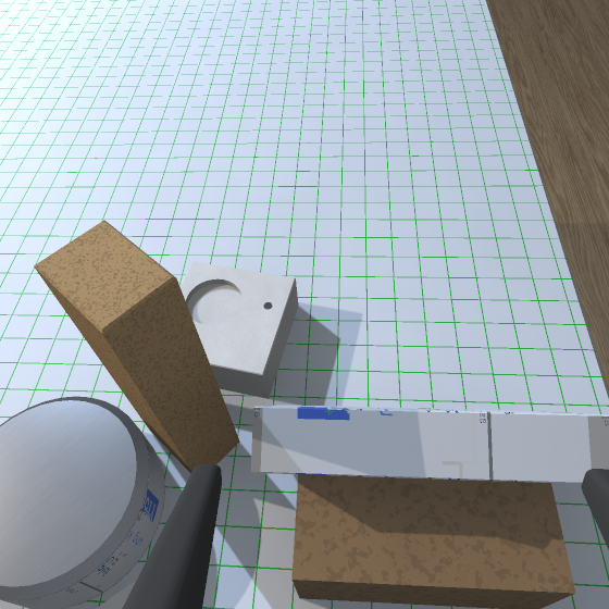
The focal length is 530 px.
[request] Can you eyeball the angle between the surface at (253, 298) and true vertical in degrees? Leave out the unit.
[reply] 90
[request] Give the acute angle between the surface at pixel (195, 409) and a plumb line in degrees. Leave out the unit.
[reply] 0
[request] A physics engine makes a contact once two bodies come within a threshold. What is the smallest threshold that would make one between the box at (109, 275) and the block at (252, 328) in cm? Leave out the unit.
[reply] 0.7
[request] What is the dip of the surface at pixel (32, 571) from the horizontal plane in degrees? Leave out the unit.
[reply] 0
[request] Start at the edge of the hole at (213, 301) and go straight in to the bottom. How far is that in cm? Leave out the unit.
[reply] 0.4
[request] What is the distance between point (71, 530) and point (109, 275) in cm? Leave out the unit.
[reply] 11.4
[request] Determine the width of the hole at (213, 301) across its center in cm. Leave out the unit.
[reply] 3.1
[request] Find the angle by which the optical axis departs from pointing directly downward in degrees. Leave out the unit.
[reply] 37
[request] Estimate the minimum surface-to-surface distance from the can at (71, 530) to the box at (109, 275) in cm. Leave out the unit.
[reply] 0.4
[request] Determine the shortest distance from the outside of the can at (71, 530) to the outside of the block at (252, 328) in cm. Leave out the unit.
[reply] 3.2
